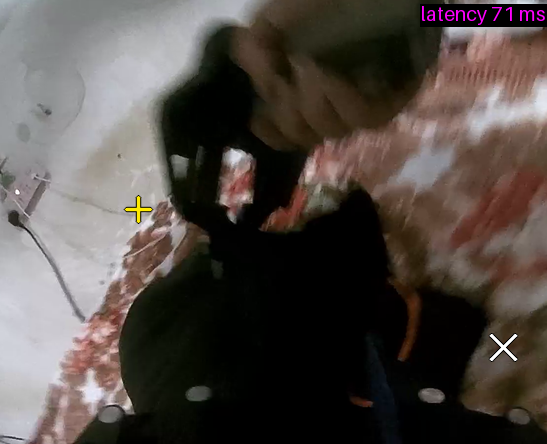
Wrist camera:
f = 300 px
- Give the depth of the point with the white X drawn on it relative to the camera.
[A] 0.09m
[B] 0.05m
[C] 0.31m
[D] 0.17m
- D
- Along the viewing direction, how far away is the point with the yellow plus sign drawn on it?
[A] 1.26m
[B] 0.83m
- B
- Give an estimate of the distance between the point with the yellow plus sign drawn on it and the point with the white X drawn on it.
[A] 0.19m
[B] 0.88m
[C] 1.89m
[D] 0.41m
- B
